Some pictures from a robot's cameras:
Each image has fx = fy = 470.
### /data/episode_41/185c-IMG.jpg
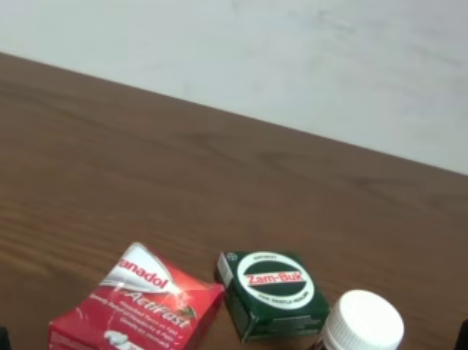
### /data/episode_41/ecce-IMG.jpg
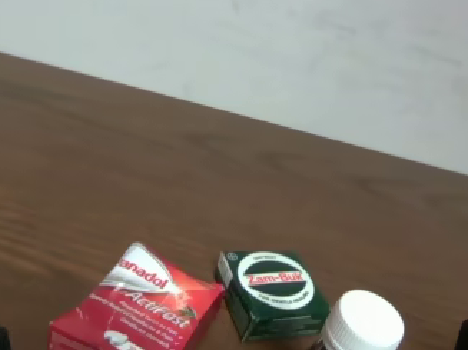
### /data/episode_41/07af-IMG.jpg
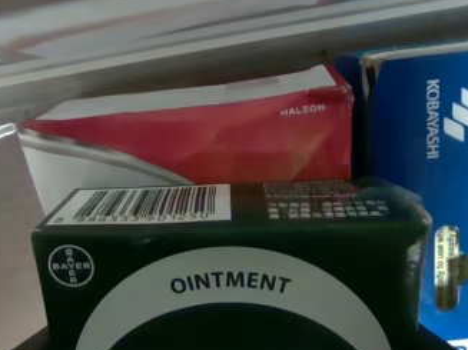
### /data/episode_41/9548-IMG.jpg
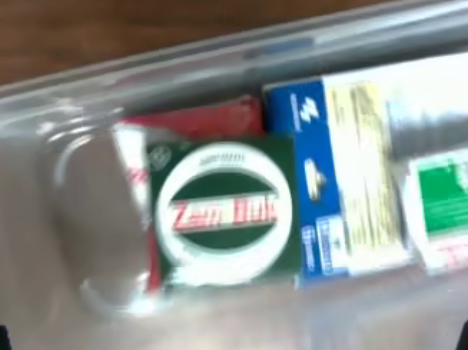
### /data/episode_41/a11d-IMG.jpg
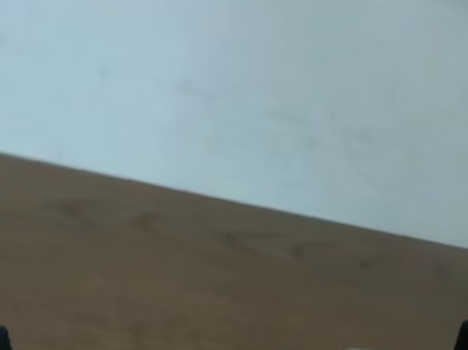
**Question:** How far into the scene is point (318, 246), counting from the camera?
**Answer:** about 66.4 centimeters

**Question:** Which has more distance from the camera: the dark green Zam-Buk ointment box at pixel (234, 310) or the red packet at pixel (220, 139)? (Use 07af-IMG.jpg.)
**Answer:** the red packet

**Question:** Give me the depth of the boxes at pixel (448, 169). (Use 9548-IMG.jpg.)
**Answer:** about 21.3 centimeters

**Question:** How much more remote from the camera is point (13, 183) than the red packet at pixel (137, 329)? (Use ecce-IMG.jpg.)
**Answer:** about 14.2 centimeters

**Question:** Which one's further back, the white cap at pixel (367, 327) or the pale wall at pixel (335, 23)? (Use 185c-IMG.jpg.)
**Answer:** the pale wall

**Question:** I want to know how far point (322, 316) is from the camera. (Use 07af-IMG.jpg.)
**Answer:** about 7.2 centimeters

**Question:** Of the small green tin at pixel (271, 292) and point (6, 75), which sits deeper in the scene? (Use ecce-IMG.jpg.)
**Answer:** point (6, 75)

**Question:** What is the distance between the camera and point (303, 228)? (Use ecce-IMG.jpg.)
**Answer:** about 45.0 centimeters

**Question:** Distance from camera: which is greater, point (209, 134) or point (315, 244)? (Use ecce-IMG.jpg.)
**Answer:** point (209, 134)

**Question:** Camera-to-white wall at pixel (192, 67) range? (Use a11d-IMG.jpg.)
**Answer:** about 60.6 centimeters

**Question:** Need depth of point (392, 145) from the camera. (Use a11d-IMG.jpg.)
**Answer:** about 70.3 centimeters

